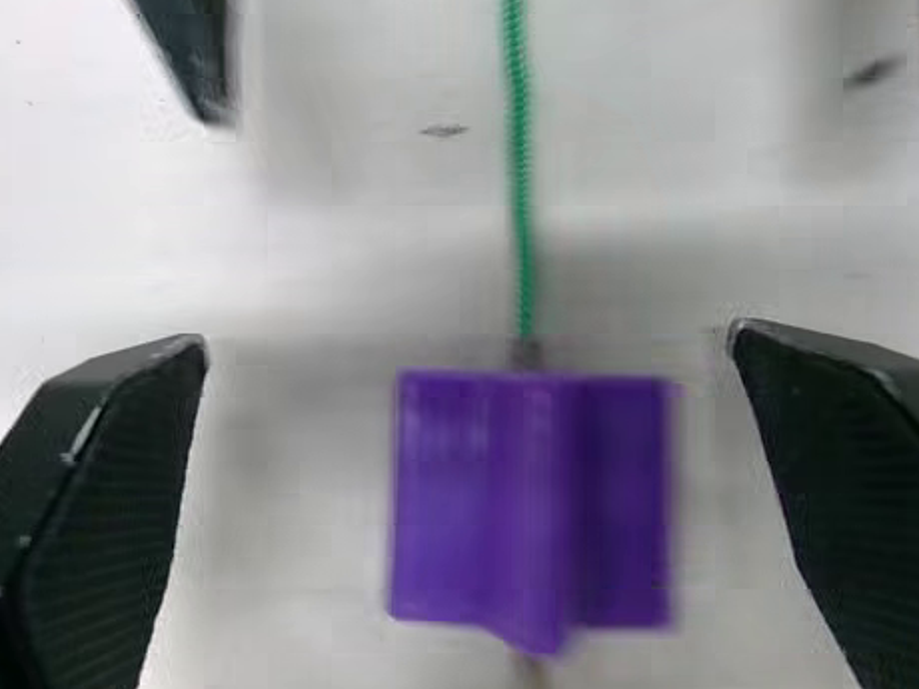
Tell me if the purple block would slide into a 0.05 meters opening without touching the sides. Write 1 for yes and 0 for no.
1

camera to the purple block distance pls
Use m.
0.084 meters

